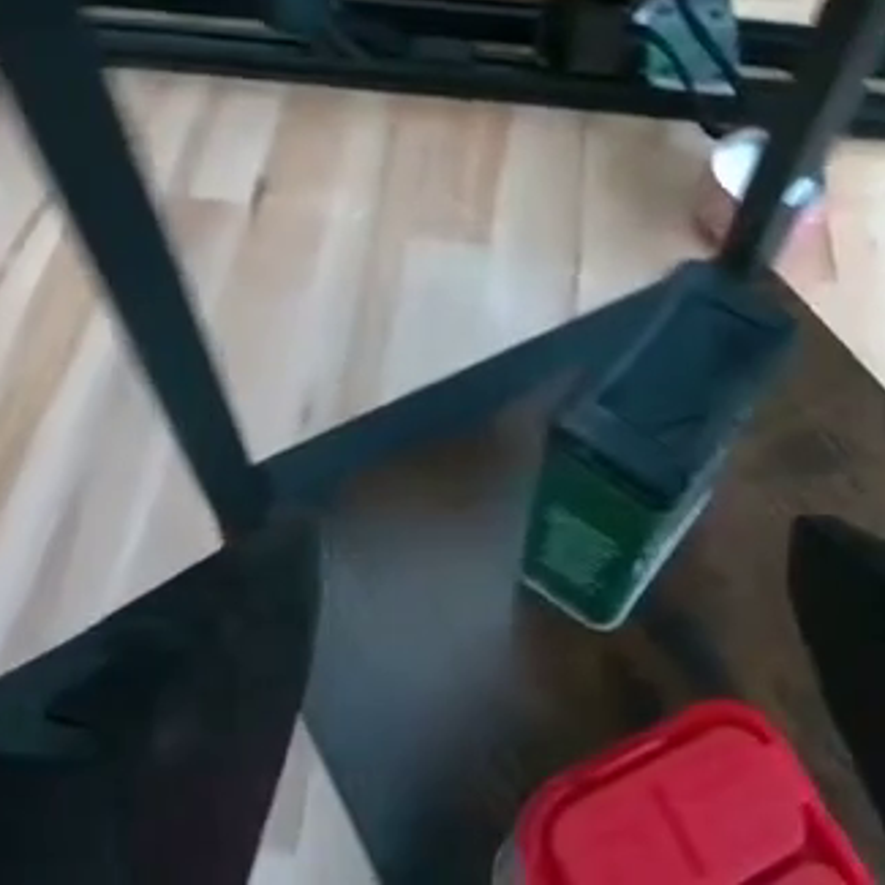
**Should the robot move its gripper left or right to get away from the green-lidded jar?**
left

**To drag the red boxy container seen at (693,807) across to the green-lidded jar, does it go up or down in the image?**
up

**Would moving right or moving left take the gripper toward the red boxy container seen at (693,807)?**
right

